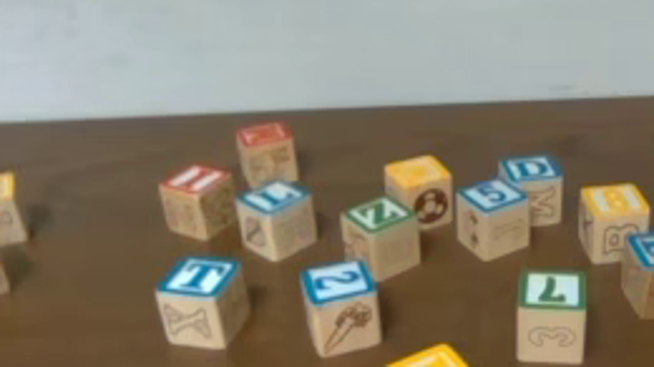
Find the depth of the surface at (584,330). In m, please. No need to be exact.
The camera is 0.34 meters from the surface at (584,330).

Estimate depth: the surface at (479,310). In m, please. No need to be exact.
It's roughly 0.39 meters from the lens.

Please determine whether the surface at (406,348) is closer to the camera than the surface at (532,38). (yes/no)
yes

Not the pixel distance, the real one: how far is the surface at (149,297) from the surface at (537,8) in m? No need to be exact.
I'd say 0.34 meters.

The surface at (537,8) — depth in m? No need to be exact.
Maybe 0.58 meters.

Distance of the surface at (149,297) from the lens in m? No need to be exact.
0.43 meters.

